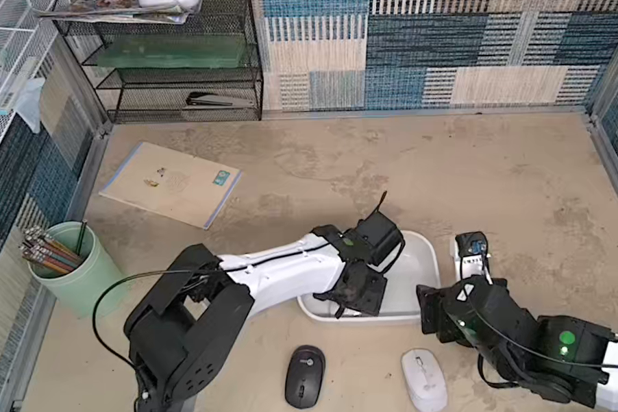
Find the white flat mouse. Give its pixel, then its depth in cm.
(424, 379), 82.2 cm
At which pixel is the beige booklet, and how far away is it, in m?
(172, 184), 1.102 m
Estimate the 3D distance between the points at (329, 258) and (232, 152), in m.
0.589
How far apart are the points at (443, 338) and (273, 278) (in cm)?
27.8
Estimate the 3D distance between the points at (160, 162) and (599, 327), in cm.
90.4
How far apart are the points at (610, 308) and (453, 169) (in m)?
0.396
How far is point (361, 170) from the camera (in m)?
1.125
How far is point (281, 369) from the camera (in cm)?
85.3
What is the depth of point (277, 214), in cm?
105.4
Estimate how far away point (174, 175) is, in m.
1.118
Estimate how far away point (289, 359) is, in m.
0.854
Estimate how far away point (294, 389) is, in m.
0.837
